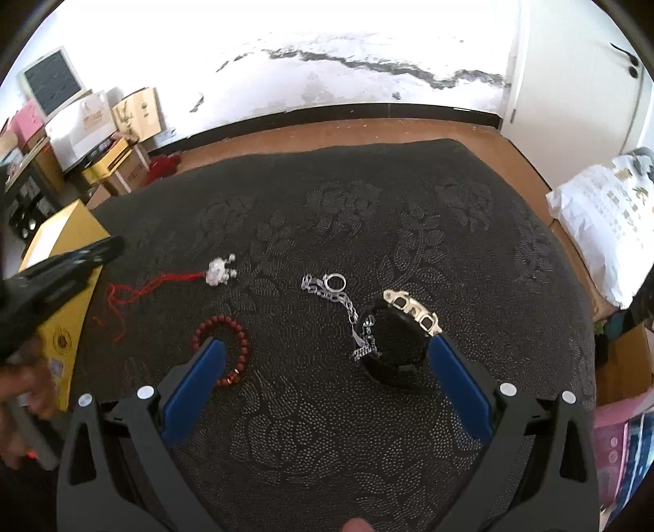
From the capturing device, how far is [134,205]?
366 millimetres

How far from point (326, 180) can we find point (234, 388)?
0.870 feet

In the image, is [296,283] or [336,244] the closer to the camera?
[296,283]

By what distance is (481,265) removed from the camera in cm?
22.3

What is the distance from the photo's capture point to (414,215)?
10.49 inches

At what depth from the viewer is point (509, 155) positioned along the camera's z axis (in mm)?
1062

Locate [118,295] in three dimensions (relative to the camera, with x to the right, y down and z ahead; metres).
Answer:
(-0.287, 0.037, 0.252)

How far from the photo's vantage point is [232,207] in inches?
12.15

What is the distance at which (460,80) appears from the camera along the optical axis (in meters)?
1.026

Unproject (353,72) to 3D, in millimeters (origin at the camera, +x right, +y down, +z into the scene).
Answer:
(144, -1084, 1075)

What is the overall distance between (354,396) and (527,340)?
0.558 ft

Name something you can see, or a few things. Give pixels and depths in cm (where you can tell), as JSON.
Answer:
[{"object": "gold buckle", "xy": [414, 311], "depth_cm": 16.2}, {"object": "dark patterned cloth", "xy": [368, 213], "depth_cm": 27.5}, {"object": "red bead bracelet", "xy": [223, 352]}, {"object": "monitor", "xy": [51, 80]}, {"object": "red cord", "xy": [167, 278]}, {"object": "ring", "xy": [333, 289]}]

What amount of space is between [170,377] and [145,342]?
204 millimetres

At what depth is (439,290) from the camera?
21.5cm

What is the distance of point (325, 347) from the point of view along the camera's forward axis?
0.199 metres

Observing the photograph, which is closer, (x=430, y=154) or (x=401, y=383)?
(x=401, y=383)

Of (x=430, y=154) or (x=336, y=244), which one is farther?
(x=430, y=154)

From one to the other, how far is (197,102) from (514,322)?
1.731 meters
